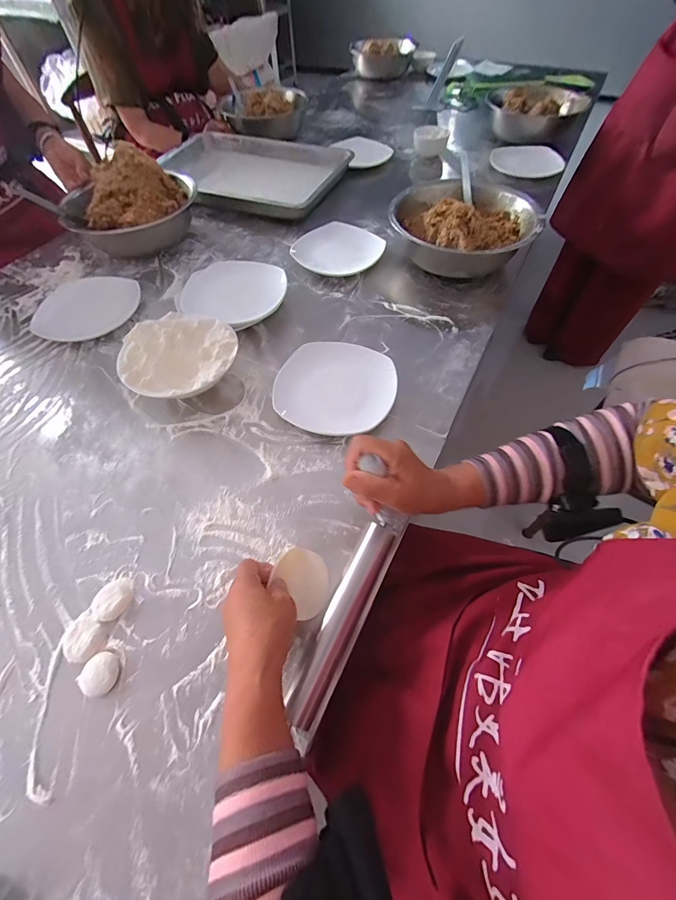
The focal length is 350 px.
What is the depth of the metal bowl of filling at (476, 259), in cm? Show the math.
Opposite edges: (389, 208), (541, 232)
True size: about 30.9 cm
Size in the image = sqrt((541 - 389)^2 + (232 - 208)^2) = 154 px
Depth = focal length * true size / size in the image = 350 * 30.9 / 154 = 70.2 cm
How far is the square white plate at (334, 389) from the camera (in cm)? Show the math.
Opposite edges: (272, 389), (397, 389)
True size: about 19.1 cm
Size in the image = 397 - 272 = 125 px
Depth = focal length * true size / size in the image = 350 * 19.1 / 125 = 53.5 cm
